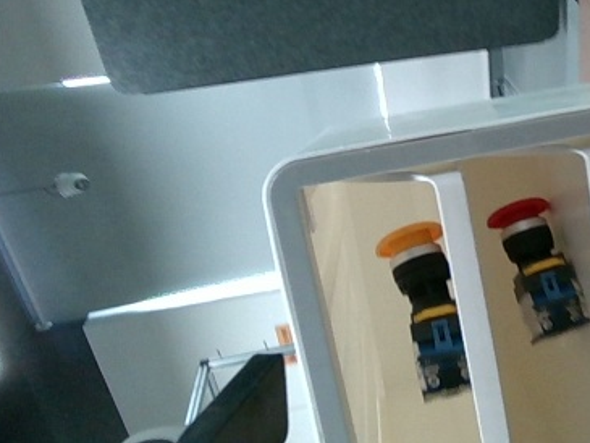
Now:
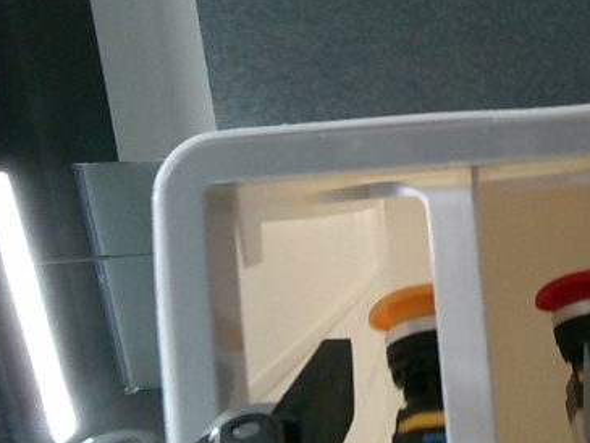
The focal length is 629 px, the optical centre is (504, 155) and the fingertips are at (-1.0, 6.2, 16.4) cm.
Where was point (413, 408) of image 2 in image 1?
[420, 306]
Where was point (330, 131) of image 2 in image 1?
[371, 148]
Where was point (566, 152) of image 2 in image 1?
[515, 143]
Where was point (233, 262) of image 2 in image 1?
[308, 234]
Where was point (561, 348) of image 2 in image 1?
[508, 253]
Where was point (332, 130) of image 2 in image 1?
[372, 146]
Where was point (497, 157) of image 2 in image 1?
[475, 152]
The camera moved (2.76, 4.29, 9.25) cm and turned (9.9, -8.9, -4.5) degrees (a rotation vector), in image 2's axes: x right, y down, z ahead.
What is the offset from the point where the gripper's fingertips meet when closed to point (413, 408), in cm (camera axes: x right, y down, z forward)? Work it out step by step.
In image 1: (420, 306)
Lens distortion: small
Without the rotation = (420, 306) rotated by (-9.9, 8.9, 4.5) degrees = (500, 421)
Parallax in x = 500 - 413 = 87 px
Pixels from centre = 500 - 504 = -4 px
Depth = (focal length * move right - pixels from centre * move ahead) / parallax = (629 * 2.76 - (-4) * 9.25) / 87 = (1736.04 - (-37)) / 87 = 1773.04 / 87 = 20.4 cm
Right of the camera = (x - centre x) * depth / focal length = (413 - 504) * 20.4 / 629 = -3.0 cm
Down from the camera = (y - centre y) * depth / focal length = (408 - 155) * 20.4 / 629 = 8.2 cm
Offset = (right, down, depth) - fingertips = (-3.0, 8.2, 20.4) - (-1.0, 6.2, 16.4) = (-2.0, 2.0, 4.0) cm
If I closed now, would that point be between the fingertips? no
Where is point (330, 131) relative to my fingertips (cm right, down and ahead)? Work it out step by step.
In image 1: (371, 148)
Lens distortion: small
Without the rotation = (371, 148) rotated by (-9.9, 8.9, 4.5) degrees = (466, 250)
Parallax in x = 466 - 330 = 136 px
Pixels from centre = 466 - 504 = -38 px
Depth = (focal length * move right - pixels from centre * move ahead) / parallax = (629 * 2.76 - (-38) * 9.25) / 136 = (1736.04 - (-351.5)) / 136 = 2087.54 / 136 = 15.3 cm
Right of the camera = (x - centre x) * depth / focal length = (330 - 504) * 15.3 / 629 = -4.2 cm
Down from the camera = (y - centre y) * depth / focal length = (131 - 155) * 15.3 / 629 = -0.6 cm
Offset = (right, down, depth) - fingertips = (-4.2, -0.6, 15.3) - (-1.0, 6.2, 16.4) = (-3.2, -6.8, -1.1) cm
If I closed now, would that point be between the fingertips? no
